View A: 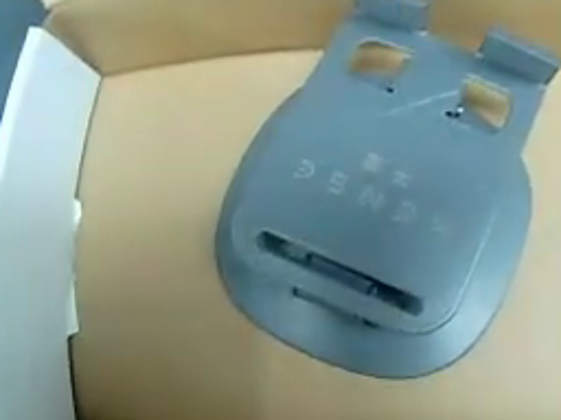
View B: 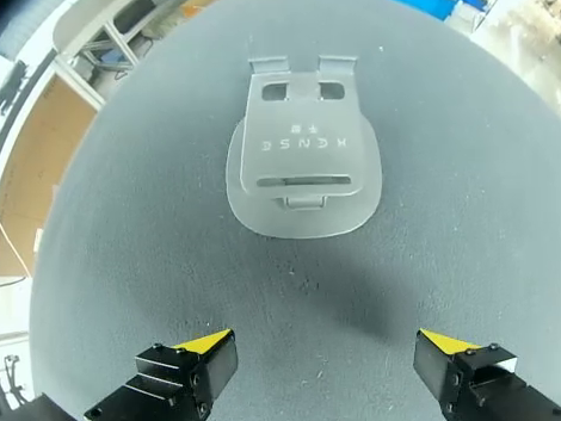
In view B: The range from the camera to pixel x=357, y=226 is 5.0 inches.
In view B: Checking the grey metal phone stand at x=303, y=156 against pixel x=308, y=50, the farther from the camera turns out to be pixel x=308, y=50.
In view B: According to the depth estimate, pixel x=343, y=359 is 4.4 inches from the camera.
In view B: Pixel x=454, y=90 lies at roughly 5.8 inches from the camera.
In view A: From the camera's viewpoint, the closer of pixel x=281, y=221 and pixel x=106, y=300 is pixel x=281, y=221.
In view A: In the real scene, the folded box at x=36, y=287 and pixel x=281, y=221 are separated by 3.2 inches, point to point.
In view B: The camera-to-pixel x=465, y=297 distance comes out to 4.4 inches.
